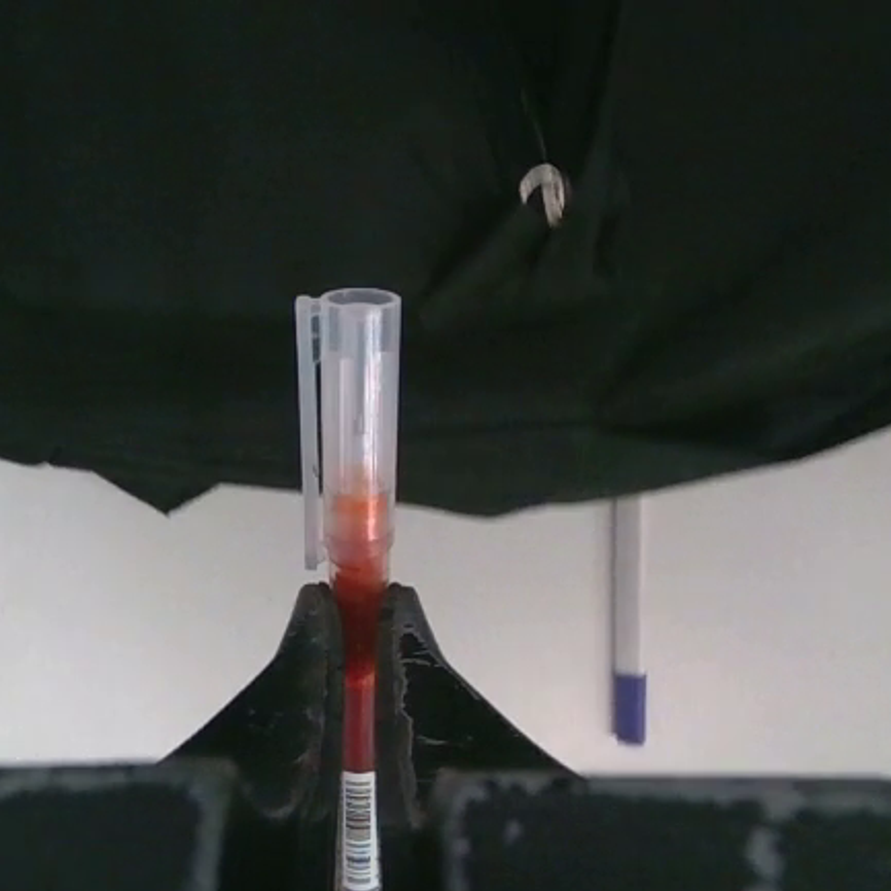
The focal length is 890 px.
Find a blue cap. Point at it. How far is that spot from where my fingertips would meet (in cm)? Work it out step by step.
Where the fingertips would meet: at (365, 603), depth ≈ 14.9 cm
Blue cap: at (628, 684), depth ≈ 37.0 cm
Forward = object depth − fingertip depth = 37.0 − 14.9 = 22.1 cm
Right of the fingertips ≈ 10.8 cm
Down from the fingertips ≈ 6.0 cm
Total distance = √(forward² + right² + down²) = √(22.1² + 10.8² + 6.0²) = 25.3 cm
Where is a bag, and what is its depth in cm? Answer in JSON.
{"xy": [58, 184], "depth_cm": 22.8}
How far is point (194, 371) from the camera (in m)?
0.252
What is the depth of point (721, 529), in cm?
38.1
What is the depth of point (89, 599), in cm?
33.0
